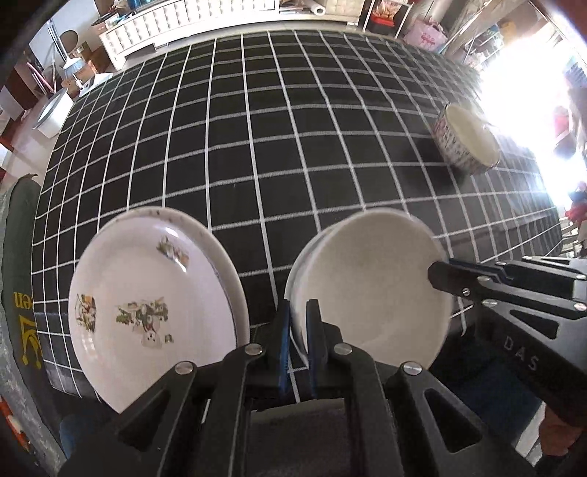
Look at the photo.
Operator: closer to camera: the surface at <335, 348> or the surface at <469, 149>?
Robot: The surface at <335, 348>.
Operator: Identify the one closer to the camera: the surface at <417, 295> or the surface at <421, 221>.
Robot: The surface at <417, 295>.
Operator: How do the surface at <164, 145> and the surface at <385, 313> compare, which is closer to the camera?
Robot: The surface at <385, 313>.
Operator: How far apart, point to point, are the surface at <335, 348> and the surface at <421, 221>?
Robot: Around 19.7 centimeters.
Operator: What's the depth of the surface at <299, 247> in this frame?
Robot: Around 20.0 centimeters.
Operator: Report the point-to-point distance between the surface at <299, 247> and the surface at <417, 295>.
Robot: Around 10.8 centimeters.
